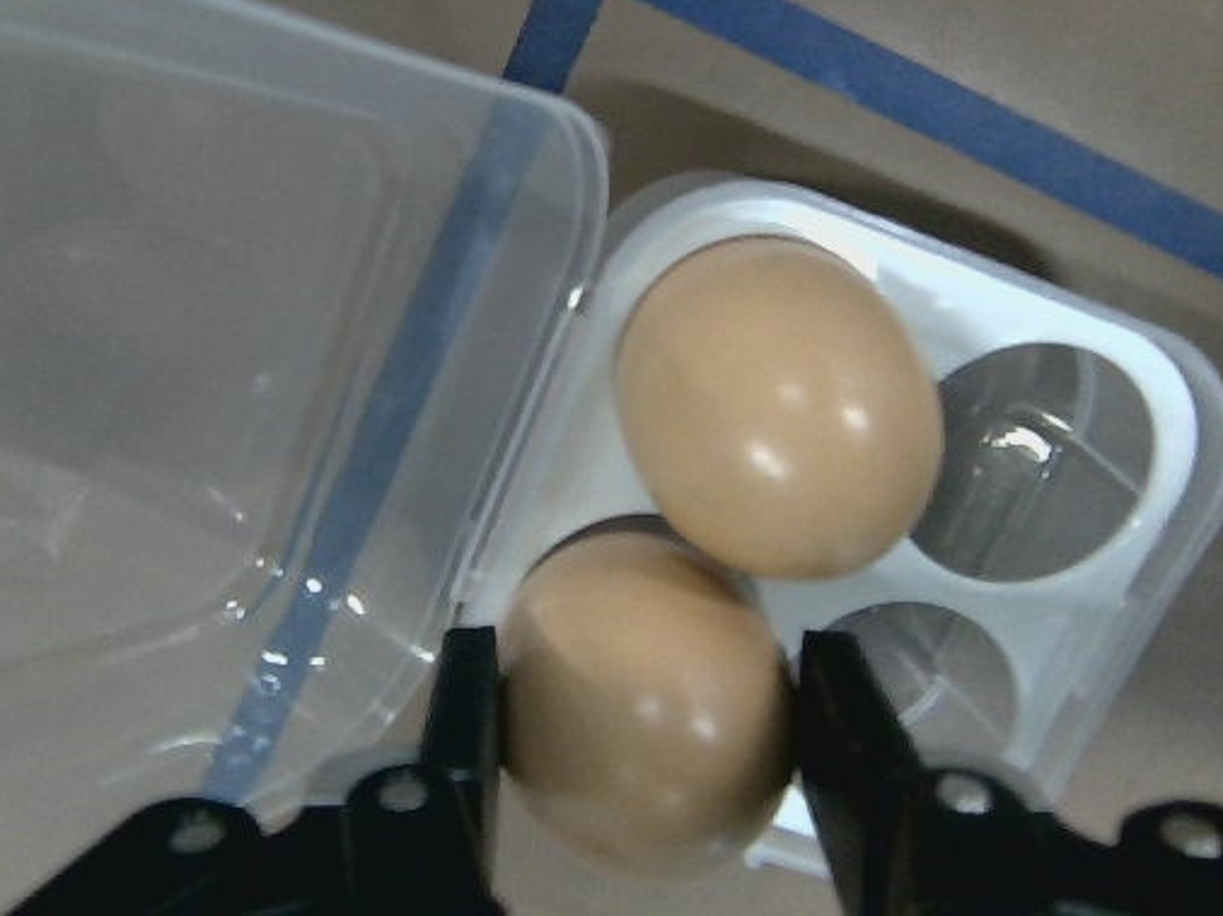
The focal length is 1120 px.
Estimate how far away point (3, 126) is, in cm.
16.8
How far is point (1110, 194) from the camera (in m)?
0.190
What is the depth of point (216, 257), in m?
0.177
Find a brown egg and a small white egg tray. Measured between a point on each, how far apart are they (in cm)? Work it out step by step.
Brown egg: pixel (777, 390), depth ≈ 13.7 cm
Small white egg tray: pixel (1071, 627), depth ≈ 17.7 cm
Offset across the image ≈ 6.8 cm
Depth offset = 17.7 - 13.7 = 4.0 cm
Distance = √(offset across the image² + depth offset²) = √(6.8² + 4.0²) = 7.9 cm
